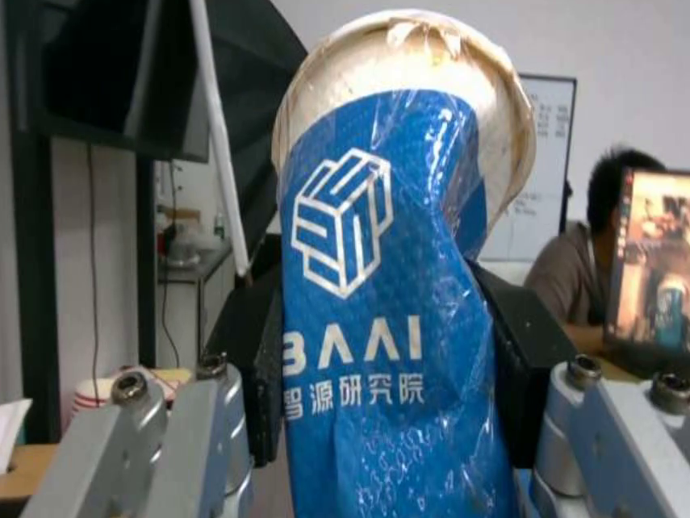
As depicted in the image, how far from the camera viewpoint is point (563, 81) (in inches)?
93.59

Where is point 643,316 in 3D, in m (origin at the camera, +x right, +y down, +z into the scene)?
(0.820, 0.119, 1.064)

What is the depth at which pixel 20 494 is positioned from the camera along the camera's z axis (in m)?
0.463

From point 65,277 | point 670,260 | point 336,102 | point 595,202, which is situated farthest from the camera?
point 595,202

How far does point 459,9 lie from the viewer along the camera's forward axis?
2.356 metres

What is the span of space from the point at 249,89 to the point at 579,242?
1.192 m

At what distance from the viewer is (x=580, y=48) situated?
2.409 meters

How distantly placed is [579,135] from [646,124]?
0.451m

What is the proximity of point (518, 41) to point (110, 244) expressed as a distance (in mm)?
2361

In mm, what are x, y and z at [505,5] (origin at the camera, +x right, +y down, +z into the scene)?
(962, -1141, 2352)

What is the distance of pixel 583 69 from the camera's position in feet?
7.949

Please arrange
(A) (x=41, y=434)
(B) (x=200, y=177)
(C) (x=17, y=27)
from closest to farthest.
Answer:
(C) (x=17, y=27) < (A) (x=41, y=434) < (B) (x=200, y=177)

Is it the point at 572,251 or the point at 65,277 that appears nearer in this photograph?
the point at 65,277

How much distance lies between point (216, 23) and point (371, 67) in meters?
1.009

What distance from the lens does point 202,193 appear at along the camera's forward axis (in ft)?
6.915

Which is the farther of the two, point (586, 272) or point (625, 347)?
point (586, 272)

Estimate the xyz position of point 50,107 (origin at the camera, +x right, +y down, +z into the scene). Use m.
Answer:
(-0.433, -0.167, 0.571)

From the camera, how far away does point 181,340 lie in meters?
1.541

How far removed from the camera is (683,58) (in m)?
2.460

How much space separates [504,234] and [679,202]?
1.454 meters

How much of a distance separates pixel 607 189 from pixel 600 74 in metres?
1.474

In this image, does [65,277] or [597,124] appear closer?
[65,277]

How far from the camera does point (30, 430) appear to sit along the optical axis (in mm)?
655
